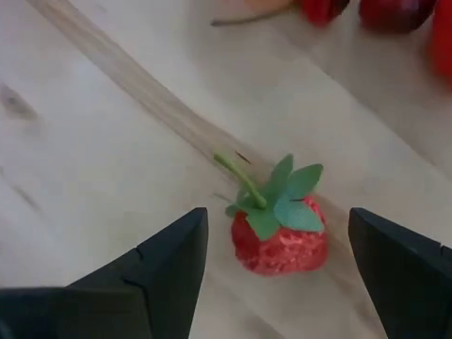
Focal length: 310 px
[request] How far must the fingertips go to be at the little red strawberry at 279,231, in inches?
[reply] 0.7
